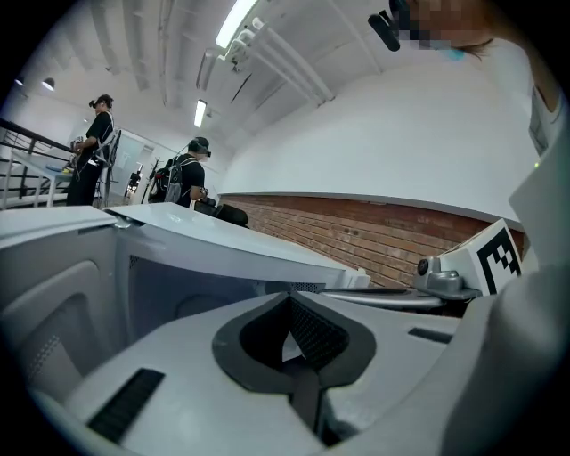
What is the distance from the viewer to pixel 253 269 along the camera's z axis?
0.473ft

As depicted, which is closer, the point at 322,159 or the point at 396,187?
the point at 396,187

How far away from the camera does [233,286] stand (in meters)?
0.403

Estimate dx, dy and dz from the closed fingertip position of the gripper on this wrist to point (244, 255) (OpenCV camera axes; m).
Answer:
(-0.052, -0.022, 0.025)

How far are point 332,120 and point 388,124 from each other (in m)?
0.638

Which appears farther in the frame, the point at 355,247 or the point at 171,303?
the point at 355,247

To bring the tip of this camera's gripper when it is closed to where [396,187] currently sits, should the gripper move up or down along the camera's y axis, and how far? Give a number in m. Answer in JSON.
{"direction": "up", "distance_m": 0.271}

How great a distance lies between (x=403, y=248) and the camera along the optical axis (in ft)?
2.072

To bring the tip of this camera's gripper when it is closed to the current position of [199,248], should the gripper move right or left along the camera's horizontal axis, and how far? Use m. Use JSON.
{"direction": "left", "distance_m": 0.087}

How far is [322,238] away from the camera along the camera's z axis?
1056mm

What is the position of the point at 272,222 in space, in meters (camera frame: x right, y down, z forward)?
(-0.161, -0.037, 1.613)

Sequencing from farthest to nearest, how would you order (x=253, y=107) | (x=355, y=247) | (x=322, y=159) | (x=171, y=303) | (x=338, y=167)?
(x=253, y=107)
(x=322, y=159)
(x=338, y=167)
(x=355, y=247)
(x=171, y=303)

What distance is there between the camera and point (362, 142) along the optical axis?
2.844 feet

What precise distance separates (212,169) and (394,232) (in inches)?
191.33

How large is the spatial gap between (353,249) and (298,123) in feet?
6.113

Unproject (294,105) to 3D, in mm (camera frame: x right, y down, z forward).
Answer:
(141, -2114, 1909)

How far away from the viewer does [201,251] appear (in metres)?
0.111

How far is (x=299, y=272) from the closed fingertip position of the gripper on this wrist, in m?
0.078

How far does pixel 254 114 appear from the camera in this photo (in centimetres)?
241.8

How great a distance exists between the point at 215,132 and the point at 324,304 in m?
4.977

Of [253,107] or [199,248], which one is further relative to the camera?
[253,107]

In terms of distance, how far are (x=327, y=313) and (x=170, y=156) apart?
4937mm

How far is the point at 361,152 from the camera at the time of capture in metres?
0.855

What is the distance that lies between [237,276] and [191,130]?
16.555ft

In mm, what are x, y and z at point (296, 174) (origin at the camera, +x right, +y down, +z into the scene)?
(101, -531, 1341)

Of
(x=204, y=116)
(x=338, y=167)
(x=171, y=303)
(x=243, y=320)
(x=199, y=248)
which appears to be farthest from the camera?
(x=204, y=116)

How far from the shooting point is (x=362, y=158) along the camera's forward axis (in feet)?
2.737
